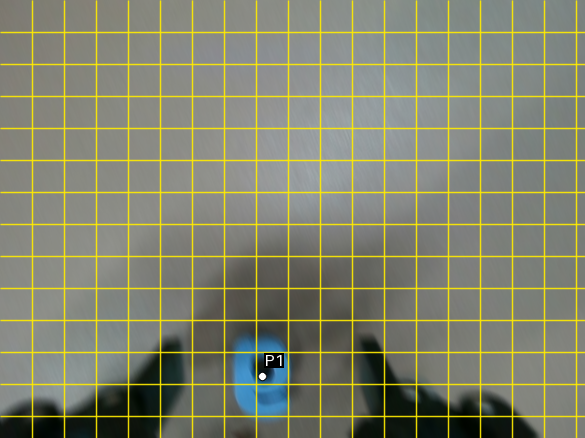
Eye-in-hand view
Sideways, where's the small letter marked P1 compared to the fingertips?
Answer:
Left: 3 mm.
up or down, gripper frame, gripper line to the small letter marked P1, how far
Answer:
Down: 8 mm.
